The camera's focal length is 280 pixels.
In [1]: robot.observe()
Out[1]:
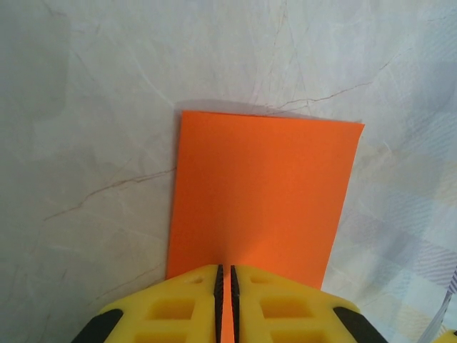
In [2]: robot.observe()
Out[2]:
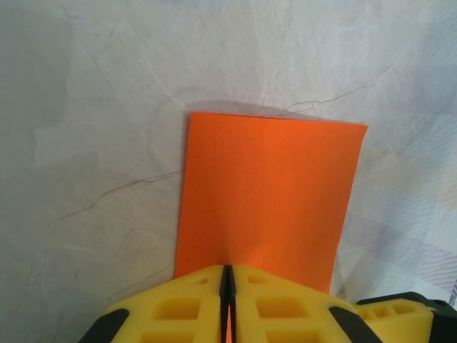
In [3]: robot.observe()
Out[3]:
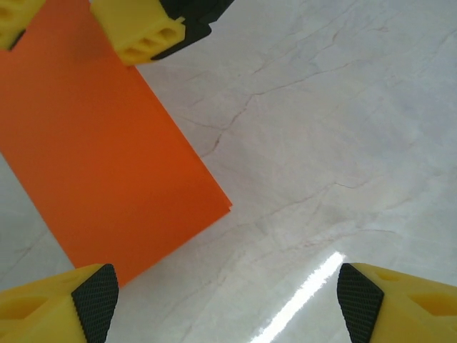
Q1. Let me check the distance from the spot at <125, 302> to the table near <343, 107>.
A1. About 20.2 centimeters.

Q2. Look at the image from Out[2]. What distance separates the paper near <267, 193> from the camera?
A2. 9.5 centimeters from the camera.

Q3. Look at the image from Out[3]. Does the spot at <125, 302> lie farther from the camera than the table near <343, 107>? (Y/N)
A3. N

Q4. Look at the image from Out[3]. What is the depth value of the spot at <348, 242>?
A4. The depth is 19.3 centimeters.

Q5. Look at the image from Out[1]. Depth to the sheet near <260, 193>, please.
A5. About 9.3 centimeters from the camera.

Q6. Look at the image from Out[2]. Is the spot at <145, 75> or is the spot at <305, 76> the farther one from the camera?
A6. My answer is the spot at <305, 76>.

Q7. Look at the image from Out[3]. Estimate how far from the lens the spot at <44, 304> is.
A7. It's about 6.6 centimeters away.

